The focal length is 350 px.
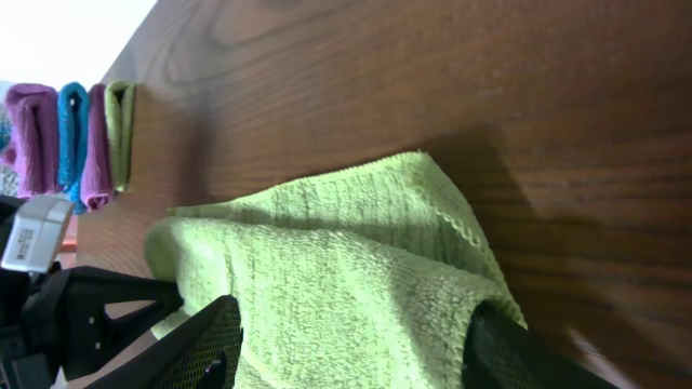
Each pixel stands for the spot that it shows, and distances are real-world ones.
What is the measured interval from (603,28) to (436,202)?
0.207ft

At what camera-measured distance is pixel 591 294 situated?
0.293 ft

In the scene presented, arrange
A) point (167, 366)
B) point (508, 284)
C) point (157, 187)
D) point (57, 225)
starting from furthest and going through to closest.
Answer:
point (157, 187) > point (57, 225) > point (508, 284) > point (167, 366)

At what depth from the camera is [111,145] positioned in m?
0.461

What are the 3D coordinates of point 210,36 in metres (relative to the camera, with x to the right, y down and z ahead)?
(-0.108, -0.128, 0.285)

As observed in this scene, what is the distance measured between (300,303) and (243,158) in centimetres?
11.4

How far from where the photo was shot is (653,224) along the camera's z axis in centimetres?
8.1

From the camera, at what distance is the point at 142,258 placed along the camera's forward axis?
0.403 m

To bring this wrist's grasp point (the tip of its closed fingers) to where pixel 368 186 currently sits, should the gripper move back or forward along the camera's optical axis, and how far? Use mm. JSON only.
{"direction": "forward", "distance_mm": 47}

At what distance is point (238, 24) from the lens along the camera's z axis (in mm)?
247

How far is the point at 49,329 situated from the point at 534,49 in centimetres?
29.0

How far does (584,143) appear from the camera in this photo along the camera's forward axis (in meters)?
0.092

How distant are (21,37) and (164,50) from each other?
0.454 meters

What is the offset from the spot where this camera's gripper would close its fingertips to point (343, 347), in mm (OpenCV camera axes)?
(0, 25, 40)

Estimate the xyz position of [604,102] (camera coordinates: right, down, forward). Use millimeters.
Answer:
(67, -23, 89)

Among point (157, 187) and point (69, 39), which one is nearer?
point (157, 187)

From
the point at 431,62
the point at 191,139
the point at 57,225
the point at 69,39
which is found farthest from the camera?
the point at 69,39

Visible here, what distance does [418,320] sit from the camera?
0.310 feet

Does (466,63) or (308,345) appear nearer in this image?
(466,63)

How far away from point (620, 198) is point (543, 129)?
1.04 inches

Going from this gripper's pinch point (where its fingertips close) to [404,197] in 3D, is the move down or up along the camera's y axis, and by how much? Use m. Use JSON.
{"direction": "up", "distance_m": 0.033}

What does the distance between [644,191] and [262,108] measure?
18.8 cm

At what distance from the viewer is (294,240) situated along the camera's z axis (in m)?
0.160

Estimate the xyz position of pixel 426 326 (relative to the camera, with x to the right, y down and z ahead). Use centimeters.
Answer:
(2.2, 3.5, 9.2)

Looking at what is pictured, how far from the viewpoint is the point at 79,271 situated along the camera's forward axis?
0.828 feet

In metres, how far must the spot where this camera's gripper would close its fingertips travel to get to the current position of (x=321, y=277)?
0.050

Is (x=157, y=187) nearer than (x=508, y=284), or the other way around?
(x=508, y=284)
